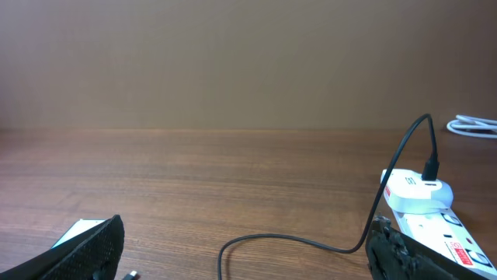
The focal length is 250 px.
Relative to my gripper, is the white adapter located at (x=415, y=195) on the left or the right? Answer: right
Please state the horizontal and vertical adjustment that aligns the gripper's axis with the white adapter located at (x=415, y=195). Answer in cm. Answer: right: 20.2 centimetres; down: 11.5 centimetres
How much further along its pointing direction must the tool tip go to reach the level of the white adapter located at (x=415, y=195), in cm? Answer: 17.5 centimetres
